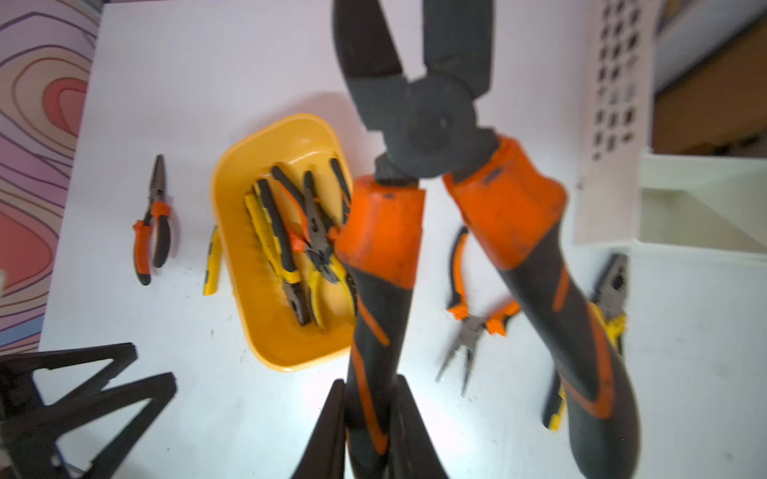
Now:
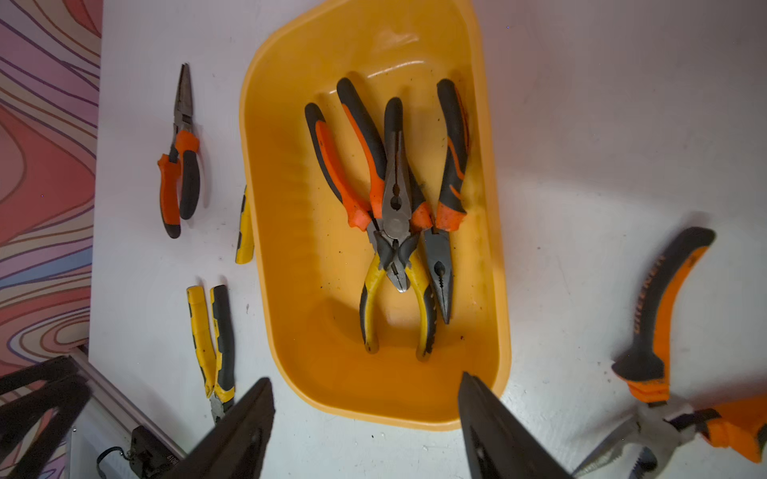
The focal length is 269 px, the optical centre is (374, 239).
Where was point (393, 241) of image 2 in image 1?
[319, 251]
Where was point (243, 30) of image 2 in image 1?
[208, 133]
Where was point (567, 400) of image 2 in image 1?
[430, 337]
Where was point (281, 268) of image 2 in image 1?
[243, 285]
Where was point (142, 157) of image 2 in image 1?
[113, 225]
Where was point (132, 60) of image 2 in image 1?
[108, 152]
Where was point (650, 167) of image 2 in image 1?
hidden
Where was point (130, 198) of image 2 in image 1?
[96, 261]
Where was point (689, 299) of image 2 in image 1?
[472, 263]
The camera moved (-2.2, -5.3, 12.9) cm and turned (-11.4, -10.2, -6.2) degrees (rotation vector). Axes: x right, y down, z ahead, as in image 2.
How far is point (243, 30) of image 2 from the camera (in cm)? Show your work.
In image 1: (208, 133)
Lens distortion: small, but non-square pixels can throw off triangulation
Depth ≈ 28.4 cm
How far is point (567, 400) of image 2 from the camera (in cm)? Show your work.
In image 1: (430, 337)
Lens distortion: small, but non-square pixels can throw off triangulation
Depth ≈ 19.0 cm
